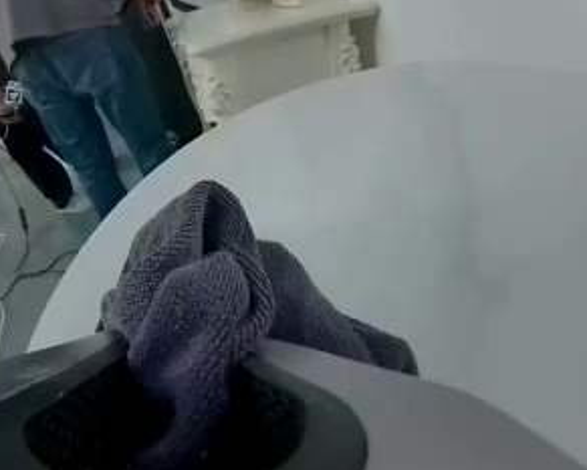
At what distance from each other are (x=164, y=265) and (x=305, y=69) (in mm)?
711

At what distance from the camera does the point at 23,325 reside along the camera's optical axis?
919mm

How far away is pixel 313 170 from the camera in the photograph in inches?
8.27

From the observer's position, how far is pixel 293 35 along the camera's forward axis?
1.990 ft

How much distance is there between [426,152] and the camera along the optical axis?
21.0 centimetres

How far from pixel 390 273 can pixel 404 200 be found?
0.050 meters

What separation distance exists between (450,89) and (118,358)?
1.044 ft

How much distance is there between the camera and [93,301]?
141 millimetres

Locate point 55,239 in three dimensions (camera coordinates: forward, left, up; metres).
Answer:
(1.263, 1.207, -0.061)

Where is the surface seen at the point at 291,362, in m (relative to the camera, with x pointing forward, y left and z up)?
(0.084, -0.001, -0.034)

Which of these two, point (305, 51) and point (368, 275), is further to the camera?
point (305, 51)

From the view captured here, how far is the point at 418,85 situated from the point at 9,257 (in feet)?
6.085

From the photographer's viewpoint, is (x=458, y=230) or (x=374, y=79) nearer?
(x=458, y=230)

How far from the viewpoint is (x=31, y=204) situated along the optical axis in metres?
1.467

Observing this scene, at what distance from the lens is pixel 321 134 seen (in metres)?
0.239

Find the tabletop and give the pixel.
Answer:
[541,216]

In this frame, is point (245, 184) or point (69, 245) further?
point (69, 245)

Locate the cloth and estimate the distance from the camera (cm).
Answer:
(204, 281), 8.3 cm

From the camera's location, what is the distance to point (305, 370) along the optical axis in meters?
0.081
